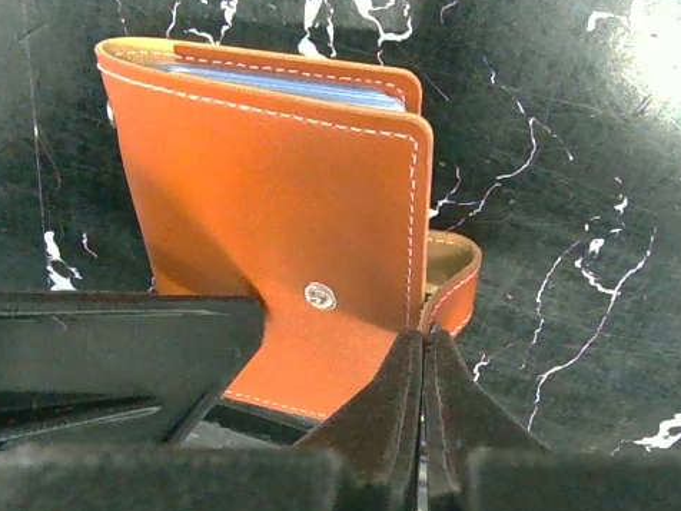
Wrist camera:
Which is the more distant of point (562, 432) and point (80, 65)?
That would be point (562, 432).

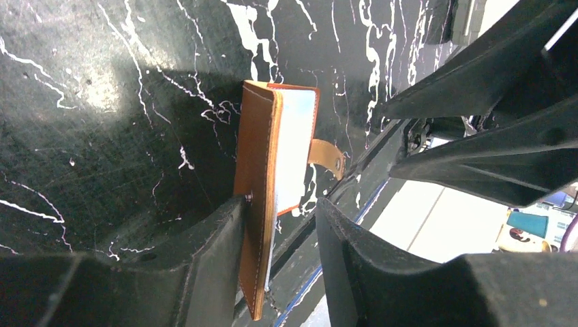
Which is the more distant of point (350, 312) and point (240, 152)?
That would be point (240, 152).

